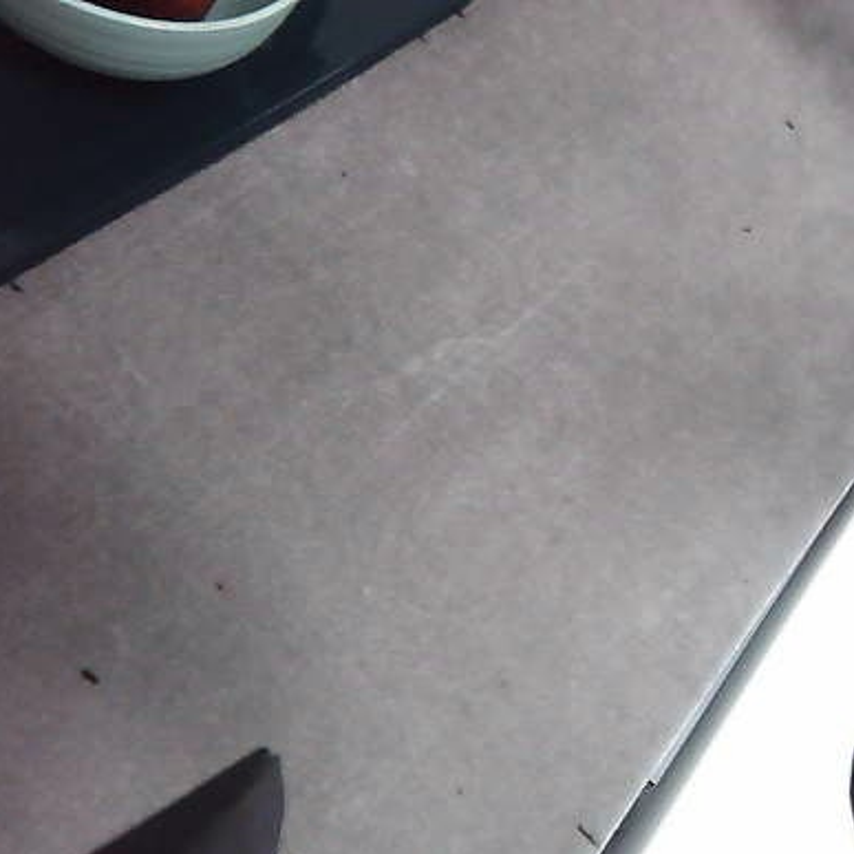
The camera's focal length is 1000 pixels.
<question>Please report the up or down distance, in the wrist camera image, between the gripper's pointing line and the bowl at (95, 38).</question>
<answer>In the end effector frame, the vertical misalignment between the approach axis and the bowl at (95, 38) is 102mm up.</answer>
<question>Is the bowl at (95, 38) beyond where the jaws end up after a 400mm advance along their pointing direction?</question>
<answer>No</answer>
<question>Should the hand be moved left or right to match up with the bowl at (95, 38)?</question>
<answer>The bowl at (95, 38) is positioned to the gripper's left.</answer>
